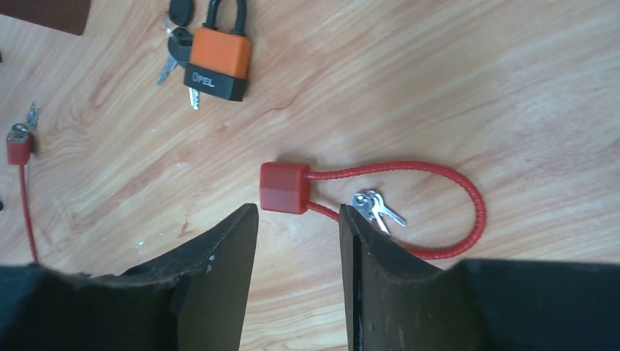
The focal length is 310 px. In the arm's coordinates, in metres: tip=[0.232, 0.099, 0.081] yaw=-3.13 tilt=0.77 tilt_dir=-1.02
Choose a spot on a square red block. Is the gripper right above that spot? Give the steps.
Square red block: pixel (284, 187)
Where the gripper would land: (345, 179)
Offset right in the picture ~ -0.036 m
Offset up in the picture ~ -0.006 m
Picture right, in the arm's axes = (cos(yaw), sin(yaw)) = (cos(-3.13), sin(-3.13)) = (-1.000, -0.012)
Picture up, in the arm's axes = (-sin(yaw), cos(yaw)) = (0.012, -1.000)
Move = offset right * picture right + offset up * picture up = -0.036 * (-1.000, -0.012) + (-0.006) * (0.012, -1.000) = (0.036, 0.006) m
Target = tip + move = (0.232, 0.099) + (0.036, 0.006) = (0.268, 0.105) m
Length of the move = sqrt(0.036**2 + 0.006**2) = 0.036 m
Lined up (within 0.02 m)? 0.036 >= 0.02, so no
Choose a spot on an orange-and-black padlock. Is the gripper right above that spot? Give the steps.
Orange-and-black padlock: pixel (219, 66)
Where the gripper would land: (345, 179)
Offset right in the picture ~ -0.081 m
Offset up in the picture ~ 0.074 m
Picture right, in the arm's axes = (cos(yaw), sin(yaw)) = (cos(-3.13), sin(-3.13)) = (-1.000, -0.012)
Picture up, in the arm's axes = (-sin(yaw), cos(yaw)) = (0.012, -1.000)
Move = offset right * picture right + offset up * picture up = -0.081 * (-1.000, -0.012) + 0.074 * (0.012, -1.000) = (0.082, -0.073) m
Target = tip + move = (0.232, 0.099) + (0.082, -0.073) = (0.314, 0.026) m
Length of the move = sqrt(0.082**2 + (-0.073)**2) = 0.110 m
Lined up (within 0.02 m)? 0.110 >= 0.02, so no
